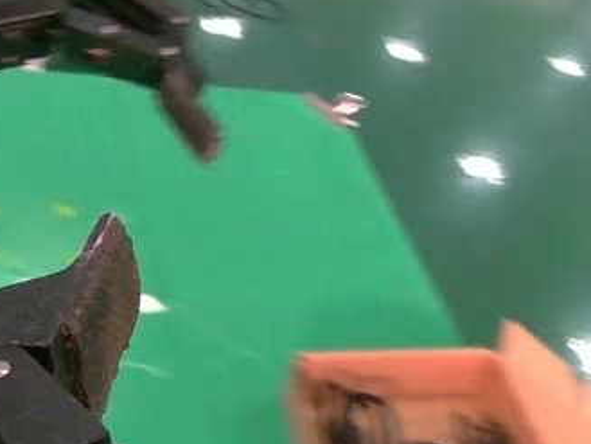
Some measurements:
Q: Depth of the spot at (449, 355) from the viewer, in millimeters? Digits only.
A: 639
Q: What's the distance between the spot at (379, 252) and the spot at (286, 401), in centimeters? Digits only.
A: 22.0
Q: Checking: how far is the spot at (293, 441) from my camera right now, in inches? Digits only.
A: 23.3
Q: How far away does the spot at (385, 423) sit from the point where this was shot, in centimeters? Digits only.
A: 61.7
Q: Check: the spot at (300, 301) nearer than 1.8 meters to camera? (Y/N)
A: Y.
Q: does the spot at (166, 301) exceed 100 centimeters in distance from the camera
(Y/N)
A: N.
